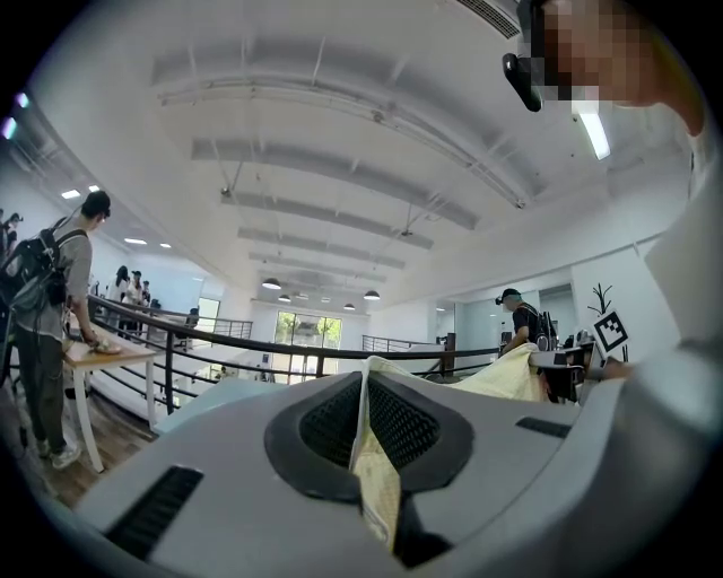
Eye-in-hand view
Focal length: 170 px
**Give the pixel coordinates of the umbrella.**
I don't see the umbrella anywhere in the frame.

**Is the high white beamed ceiling at <338, 147> at less than 1.1 metres from the camera?**
no

